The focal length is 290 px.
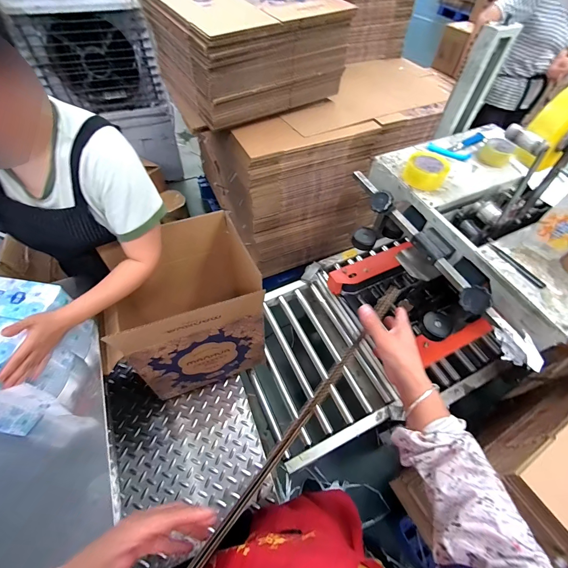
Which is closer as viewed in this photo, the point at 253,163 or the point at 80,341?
the point at 80,341

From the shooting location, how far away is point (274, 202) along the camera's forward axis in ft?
4.247

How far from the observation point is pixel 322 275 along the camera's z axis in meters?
1.287

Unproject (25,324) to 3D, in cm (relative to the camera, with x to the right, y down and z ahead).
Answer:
(-46.9, 7.3, 53.2)

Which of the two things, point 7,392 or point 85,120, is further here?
point 85,120

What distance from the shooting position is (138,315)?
2.968ft

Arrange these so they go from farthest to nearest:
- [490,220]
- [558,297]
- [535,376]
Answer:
1. [535,376]
2. [490,220]
3. [558,297]

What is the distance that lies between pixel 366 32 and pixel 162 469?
200.3 centimetres

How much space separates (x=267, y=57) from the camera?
3.264 ft

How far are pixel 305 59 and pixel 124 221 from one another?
0.927 metres

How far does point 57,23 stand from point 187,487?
2.080 metres

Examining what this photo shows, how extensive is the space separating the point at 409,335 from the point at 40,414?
2.313ft

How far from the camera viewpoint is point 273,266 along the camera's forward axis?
1.665 meters

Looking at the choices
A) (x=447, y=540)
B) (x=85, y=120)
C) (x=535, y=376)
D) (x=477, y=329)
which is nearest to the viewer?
(x=447, y=540)

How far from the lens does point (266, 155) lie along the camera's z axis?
3.577 ft

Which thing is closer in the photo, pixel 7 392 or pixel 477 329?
pixel 7 392

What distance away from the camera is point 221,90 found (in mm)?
999

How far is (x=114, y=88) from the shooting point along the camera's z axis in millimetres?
1758

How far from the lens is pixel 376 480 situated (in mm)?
1192

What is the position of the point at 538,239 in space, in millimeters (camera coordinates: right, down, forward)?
(617, -108, 718)

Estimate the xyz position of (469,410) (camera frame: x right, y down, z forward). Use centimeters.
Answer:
(93.5, 63.3, 149.6)

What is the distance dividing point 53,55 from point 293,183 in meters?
1.472

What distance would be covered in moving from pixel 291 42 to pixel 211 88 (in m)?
0.318
